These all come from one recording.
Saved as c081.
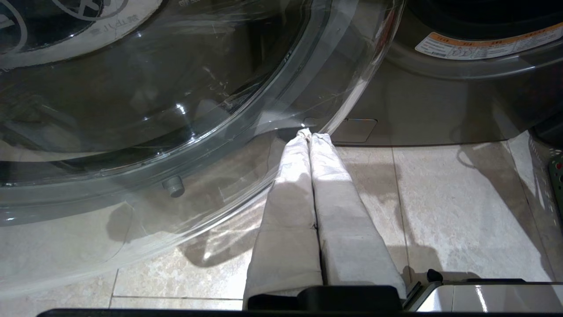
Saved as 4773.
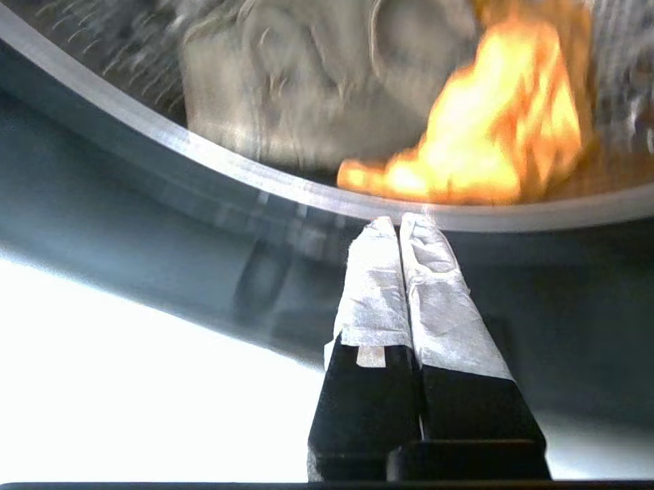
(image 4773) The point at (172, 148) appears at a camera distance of 26.3 cm.
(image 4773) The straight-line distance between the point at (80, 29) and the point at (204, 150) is 8.9 cm.
